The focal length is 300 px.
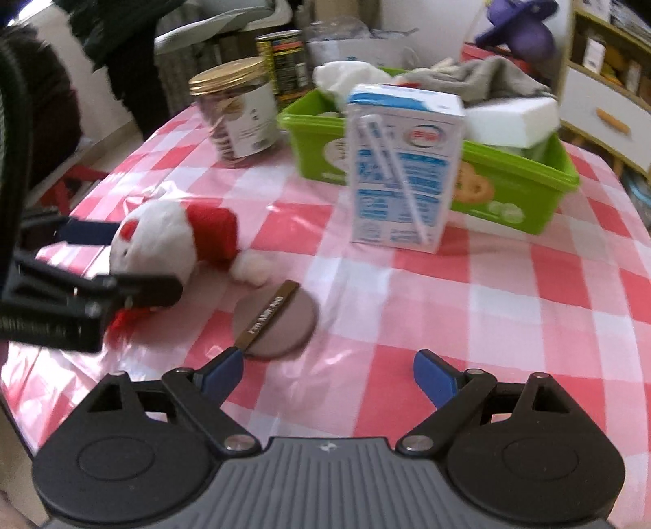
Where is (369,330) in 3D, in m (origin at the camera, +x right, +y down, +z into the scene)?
(0.024, 0.028, 0.174)

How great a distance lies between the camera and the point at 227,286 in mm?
204

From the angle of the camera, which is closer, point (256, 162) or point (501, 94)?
point (501, 94)

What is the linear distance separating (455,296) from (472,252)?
0.045 m

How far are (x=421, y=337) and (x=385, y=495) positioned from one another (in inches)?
5.34

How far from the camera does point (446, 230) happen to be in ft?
0.718

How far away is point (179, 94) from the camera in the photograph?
1.243 m

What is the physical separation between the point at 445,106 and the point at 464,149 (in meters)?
0.057

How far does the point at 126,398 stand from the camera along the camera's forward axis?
6.3 cm

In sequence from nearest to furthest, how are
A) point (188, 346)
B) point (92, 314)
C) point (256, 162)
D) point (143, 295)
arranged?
point (92, 314) → point (143, 295) → point (188, 346) → point (256, 162)

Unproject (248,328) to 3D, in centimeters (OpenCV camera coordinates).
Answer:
(-4.6, 2.7, 17.2)

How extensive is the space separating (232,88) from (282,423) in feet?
0.914

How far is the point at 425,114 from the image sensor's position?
0.130m

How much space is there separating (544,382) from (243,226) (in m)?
0.231

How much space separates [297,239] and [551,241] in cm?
21.4

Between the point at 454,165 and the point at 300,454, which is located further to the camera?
the point at 454,165

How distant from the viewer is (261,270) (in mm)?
198

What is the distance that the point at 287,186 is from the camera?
0.268 meters

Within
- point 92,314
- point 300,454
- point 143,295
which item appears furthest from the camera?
point 143,295

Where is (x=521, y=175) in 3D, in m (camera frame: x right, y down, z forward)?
(0.138, -0.076, 0.174)

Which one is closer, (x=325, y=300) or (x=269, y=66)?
(x=325, y=300)

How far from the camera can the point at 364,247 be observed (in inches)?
8.39

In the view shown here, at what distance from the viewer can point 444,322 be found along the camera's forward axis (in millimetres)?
173
